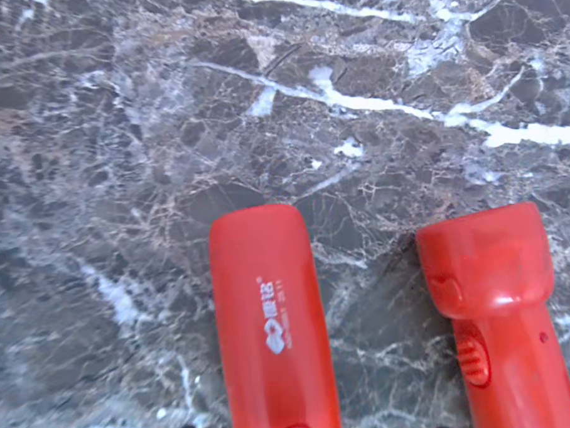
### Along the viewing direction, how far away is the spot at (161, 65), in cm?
It's roughly 17.6 cm from the lens.

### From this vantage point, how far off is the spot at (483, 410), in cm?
Around 14.4 cm.

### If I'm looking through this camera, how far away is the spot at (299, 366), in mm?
The camera is 128 mm from the spot at (299, 366).

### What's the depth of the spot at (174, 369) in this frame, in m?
0.159 m from the camera.

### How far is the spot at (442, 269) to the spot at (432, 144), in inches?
Somewhere around 2.4 in.

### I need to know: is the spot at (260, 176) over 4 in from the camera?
yes

